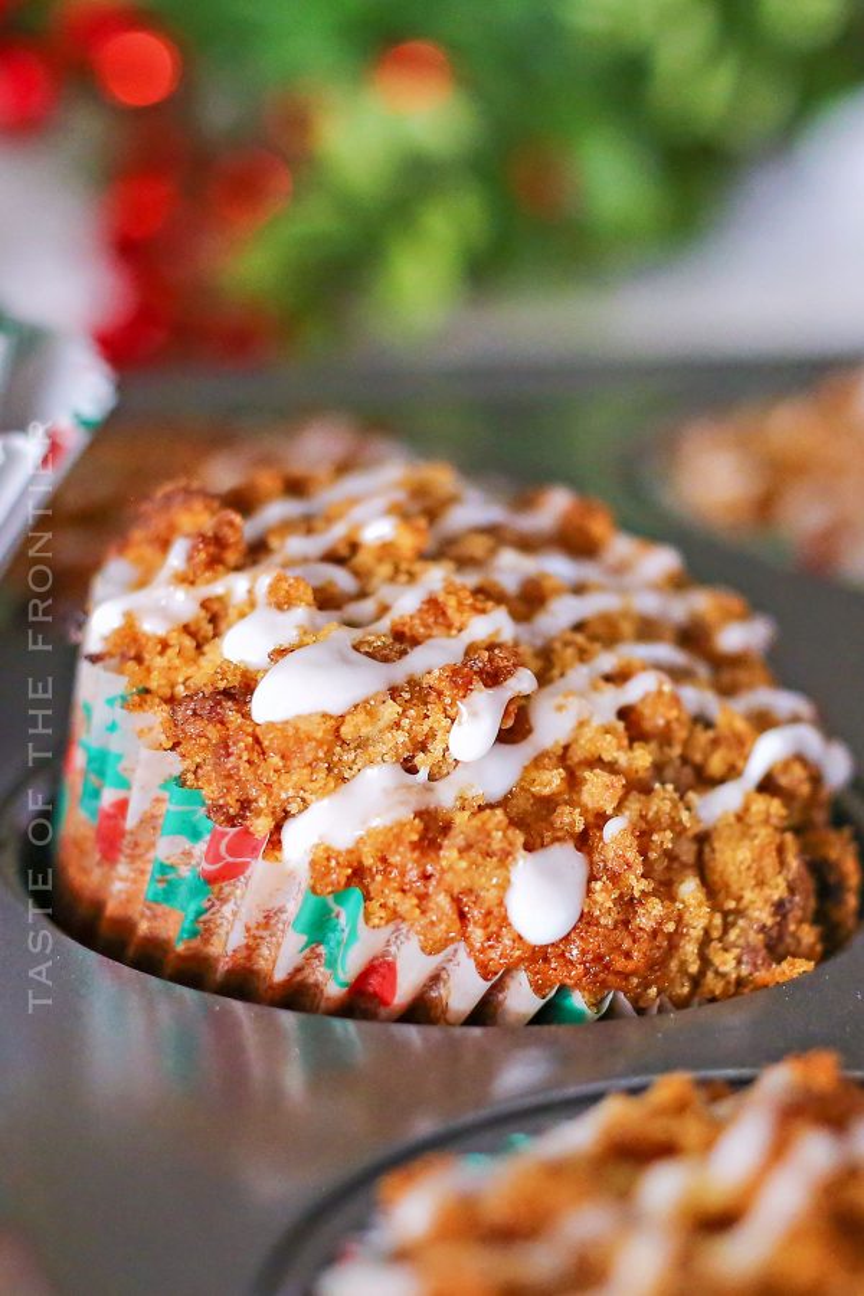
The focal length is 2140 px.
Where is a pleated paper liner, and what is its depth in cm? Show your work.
Position in the image: (244, 899)
Opposite edges: (62, 799), (594, 1020)
Apparent span = sqrt((594 - 62)^2 + (1020 - 799)^2) = 576 px
Actual span ≈ 5.2 cm
Depth = focal length * actual span / apparent span = 2140 * 5.2 / 576 = 19.3 cm
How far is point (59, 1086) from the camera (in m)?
0.183
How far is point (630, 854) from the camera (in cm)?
18.9
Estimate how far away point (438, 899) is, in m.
0.185
